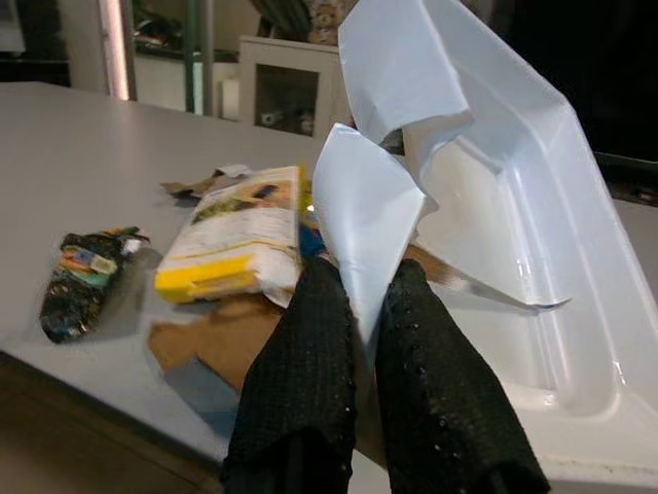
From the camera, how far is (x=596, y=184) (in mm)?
175

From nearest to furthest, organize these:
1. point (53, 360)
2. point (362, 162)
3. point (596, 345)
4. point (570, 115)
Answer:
point (362, 162) < point (596, 345) < point (570, 115) < point (53, 360)

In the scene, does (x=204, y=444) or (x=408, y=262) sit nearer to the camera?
(x=408, y=262)

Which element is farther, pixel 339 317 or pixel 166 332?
pixel 166 332

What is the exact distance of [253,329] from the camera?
28.1cm

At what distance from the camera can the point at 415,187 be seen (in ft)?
0.286

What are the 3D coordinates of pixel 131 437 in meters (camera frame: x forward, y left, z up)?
(0.221, 0.106, -0.104)

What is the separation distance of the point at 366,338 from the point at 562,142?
16.8 cm

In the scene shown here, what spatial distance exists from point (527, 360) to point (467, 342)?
102 millimetres

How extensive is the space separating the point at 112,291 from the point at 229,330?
10.5 cm

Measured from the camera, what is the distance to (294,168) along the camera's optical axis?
1.390 feet

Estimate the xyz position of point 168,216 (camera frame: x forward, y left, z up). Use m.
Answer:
(0.445, 0.173, 0.027)

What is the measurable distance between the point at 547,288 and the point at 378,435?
0.131 m

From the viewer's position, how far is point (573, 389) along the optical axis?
0.147 metres

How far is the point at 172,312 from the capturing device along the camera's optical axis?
30.1 centimetres

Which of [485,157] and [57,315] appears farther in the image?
[57,315]

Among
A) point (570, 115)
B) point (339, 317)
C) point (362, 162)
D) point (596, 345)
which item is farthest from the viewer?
point (570, 115)

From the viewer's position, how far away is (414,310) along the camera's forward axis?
2.68 inches

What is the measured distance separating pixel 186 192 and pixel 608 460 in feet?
1.529

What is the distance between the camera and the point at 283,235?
12.82 inches

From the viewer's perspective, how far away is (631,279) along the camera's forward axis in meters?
0.148

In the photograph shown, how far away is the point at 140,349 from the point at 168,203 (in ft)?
0.810

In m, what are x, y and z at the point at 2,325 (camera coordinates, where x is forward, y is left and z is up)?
(0.271, 0.213, -0.054)
